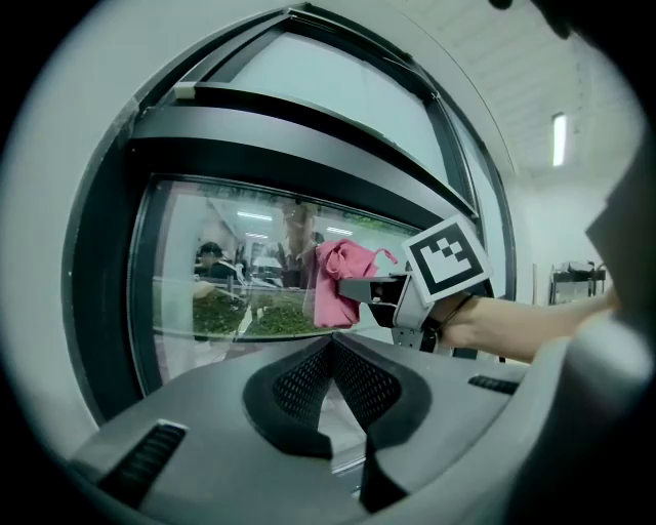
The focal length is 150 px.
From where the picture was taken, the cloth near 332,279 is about 22.8 cm away.
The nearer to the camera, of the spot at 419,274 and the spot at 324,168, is the spot at 419,274.
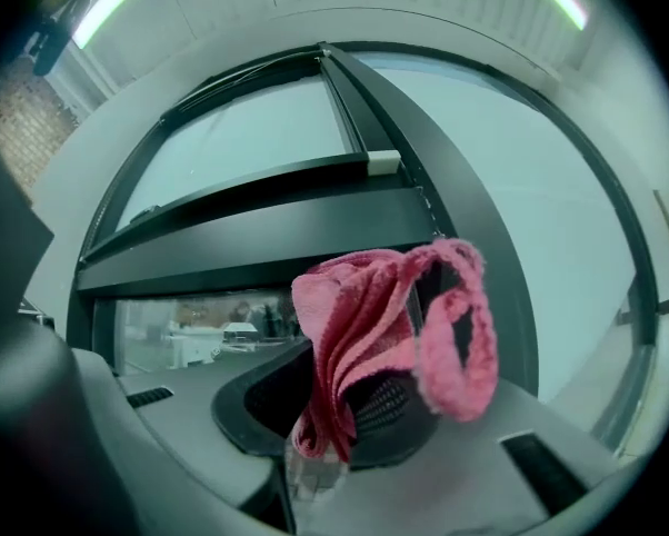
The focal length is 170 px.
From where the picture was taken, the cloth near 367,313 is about 9.9 cm away.
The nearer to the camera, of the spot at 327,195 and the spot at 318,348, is the spot at 318,348.
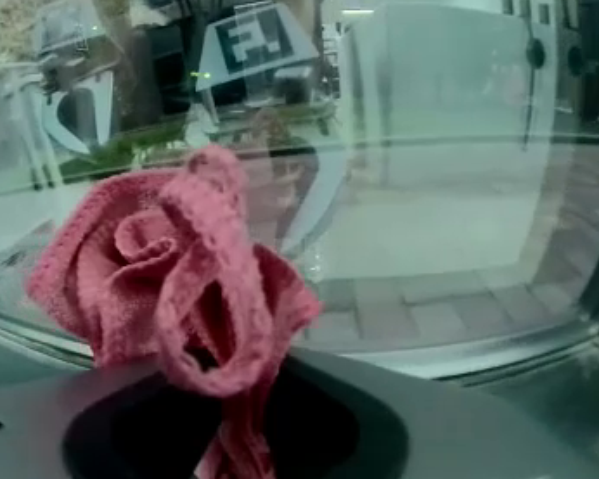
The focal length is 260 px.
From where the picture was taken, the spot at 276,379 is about 8.3 cm away.
